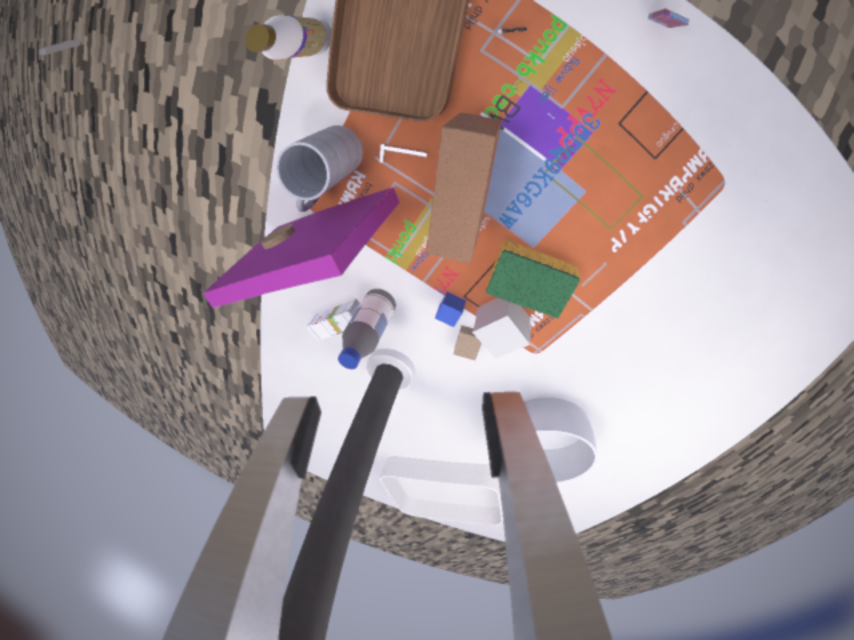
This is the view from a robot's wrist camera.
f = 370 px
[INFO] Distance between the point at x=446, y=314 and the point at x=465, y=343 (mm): 72 millimetres
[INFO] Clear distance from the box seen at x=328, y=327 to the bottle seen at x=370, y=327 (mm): 9 millimetres
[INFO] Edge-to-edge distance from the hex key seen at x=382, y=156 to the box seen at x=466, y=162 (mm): 32 millimetres
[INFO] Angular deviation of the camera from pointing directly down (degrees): 42°
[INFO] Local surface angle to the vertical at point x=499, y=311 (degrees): 1°
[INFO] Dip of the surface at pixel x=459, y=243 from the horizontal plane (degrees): 0°
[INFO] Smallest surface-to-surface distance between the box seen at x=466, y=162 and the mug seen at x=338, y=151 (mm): 118 millimetres
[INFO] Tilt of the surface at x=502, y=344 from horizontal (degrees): 0°
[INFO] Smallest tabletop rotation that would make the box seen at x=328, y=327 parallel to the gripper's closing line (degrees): 27°
